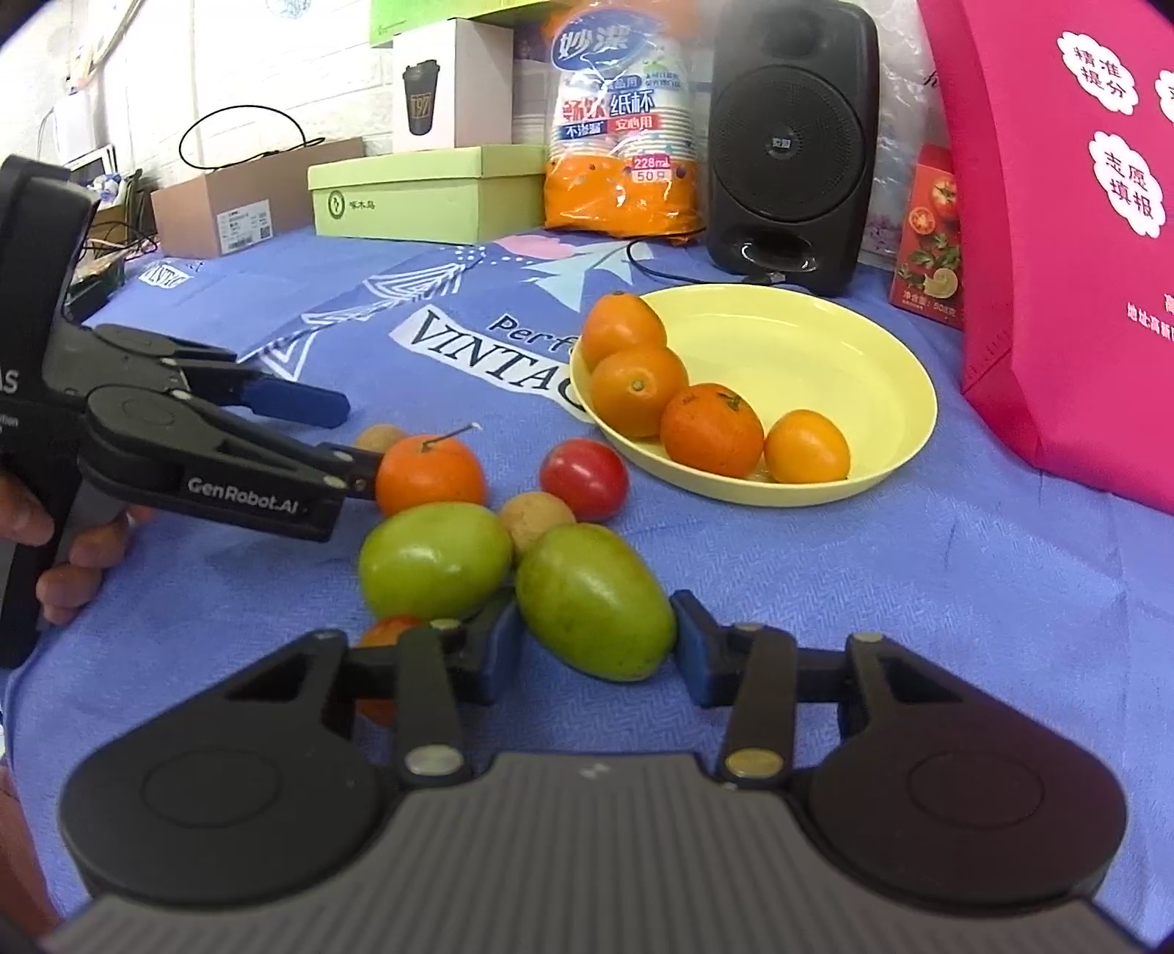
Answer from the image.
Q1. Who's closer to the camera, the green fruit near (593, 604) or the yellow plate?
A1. green fruit

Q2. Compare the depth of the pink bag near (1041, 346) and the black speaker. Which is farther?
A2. black speaker

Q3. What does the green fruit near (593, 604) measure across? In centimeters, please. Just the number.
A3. 3.9

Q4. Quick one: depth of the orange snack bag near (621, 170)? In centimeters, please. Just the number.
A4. 39.9

